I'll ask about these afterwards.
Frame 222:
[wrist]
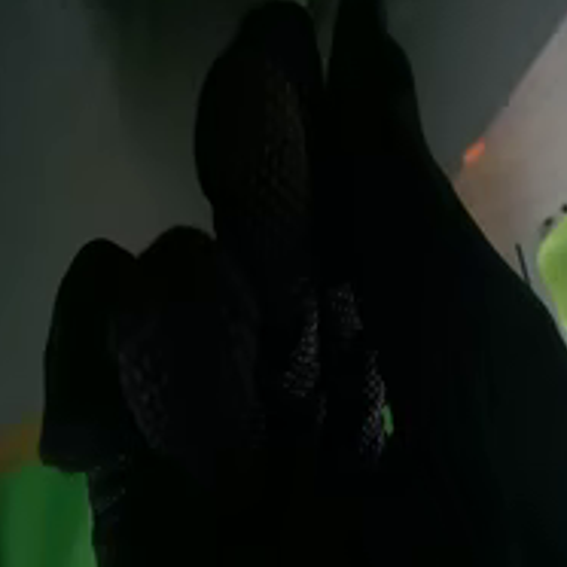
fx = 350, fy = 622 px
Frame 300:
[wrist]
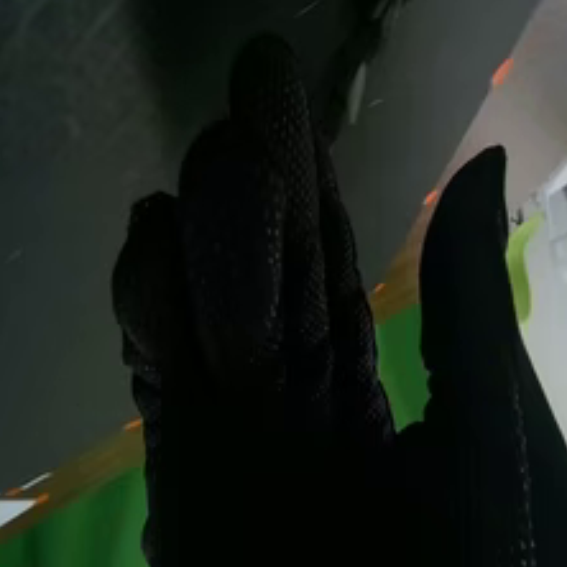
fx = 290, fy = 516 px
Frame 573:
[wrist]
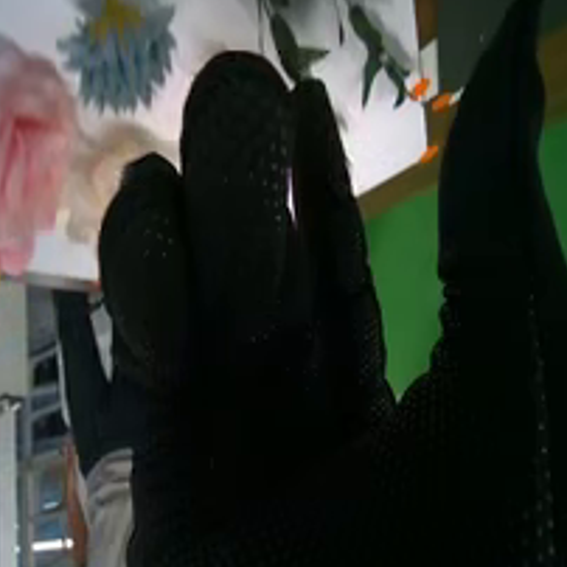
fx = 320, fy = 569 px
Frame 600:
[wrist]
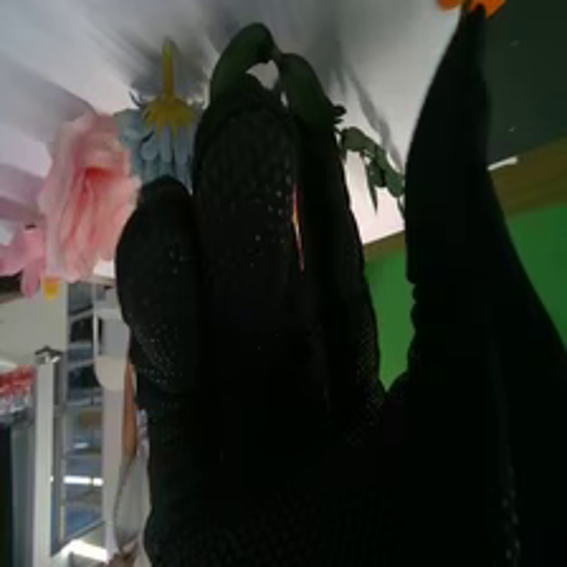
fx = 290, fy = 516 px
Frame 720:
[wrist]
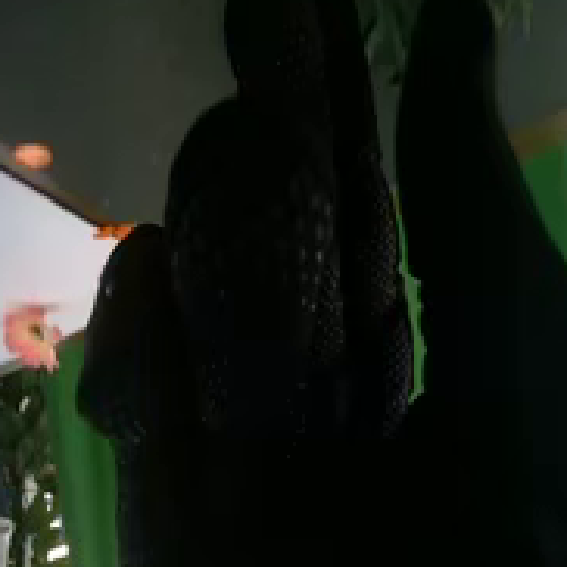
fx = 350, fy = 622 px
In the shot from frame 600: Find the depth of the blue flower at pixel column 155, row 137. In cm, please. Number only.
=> 9.2
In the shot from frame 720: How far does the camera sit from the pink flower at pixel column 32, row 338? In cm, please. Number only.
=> 29.8
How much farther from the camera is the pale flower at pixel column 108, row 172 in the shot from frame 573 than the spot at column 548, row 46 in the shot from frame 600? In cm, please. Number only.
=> 5.5
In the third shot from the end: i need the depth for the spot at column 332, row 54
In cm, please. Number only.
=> 15.7
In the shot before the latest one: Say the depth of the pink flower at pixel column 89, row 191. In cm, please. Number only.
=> 12.3
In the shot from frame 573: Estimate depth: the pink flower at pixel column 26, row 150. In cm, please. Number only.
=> 12.5
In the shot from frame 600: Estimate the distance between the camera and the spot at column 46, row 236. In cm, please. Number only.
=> 11.9
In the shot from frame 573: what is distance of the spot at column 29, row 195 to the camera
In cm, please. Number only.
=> 13.0
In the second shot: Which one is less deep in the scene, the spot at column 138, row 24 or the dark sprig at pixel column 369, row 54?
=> spot at column 138, row 24
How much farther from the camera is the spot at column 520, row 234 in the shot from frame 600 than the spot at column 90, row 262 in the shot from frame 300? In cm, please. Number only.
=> 15.6
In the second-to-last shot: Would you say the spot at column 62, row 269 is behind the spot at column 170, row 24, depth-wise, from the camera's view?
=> Yes
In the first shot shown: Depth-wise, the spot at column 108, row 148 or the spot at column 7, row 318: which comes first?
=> spot at column 108, row 148
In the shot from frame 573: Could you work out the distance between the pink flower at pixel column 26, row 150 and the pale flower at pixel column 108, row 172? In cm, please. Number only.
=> 5.2
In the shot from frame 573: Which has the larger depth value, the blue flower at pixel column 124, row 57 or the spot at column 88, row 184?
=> spot at column 88, row 184
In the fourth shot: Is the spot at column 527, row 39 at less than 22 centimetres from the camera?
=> Yes
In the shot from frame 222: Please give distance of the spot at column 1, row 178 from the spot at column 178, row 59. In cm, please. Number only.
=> 6.9
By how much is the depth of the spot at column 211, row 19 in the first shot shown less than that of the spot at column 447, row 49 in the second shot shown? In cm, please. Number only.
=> 4.7
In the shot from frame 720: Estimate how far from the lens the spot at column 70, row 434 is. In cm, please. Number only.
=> 129.3
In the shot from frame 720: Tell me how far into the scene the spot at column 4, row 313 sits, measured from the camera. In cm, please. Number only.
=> 27.9
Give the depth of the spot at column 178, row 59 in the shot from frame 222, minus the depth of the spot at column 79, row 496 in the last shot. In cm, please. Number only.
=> -116.3
